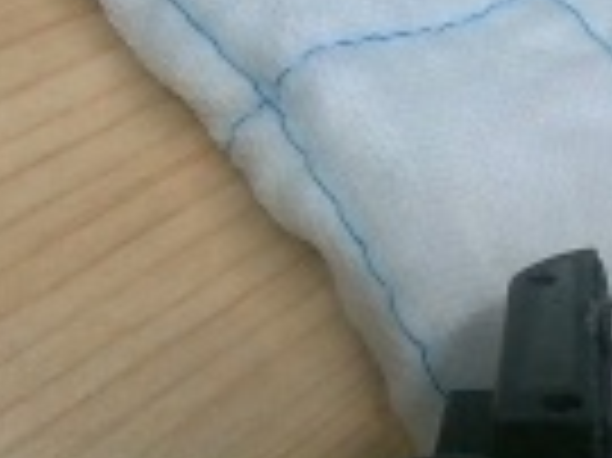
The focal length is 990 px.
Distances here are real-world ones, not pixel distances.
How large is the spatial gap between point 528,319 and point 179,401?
0.046 metres

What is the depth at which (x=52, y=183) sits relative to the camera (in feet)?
0.437

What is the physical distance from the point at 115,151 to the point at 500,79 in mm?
50

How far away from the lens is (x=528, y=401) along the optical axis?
0.072 m

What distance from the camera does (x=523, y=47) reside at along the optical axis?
12.9 cm

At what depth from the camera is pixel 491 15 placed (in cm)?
13.3

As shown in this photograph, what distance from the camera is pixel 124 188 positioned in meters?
0.132

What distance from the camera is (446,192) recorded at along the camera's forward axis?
108 millimetres

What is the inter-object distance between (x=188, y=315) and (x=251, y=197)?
0.017 m

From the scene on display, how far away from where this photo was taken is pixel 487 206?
0.108 meters

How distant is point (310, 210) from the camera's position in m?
0.120

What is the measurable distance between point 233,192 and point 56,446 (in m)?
0.037

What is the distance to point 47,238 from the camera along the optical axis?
12.9cm

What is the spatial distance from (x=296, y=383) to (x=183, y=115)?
42 millimetres

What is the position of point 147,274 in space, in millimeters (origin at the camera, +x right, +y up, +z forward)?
(-18, -6, 125)

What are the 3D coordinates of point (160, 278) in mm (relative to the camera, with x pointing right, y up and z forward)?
(-16, -6, 124)

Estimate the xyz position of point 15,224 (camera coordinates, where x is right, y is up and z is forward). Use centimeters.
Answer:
(-3.3, 0.0, 13.0)
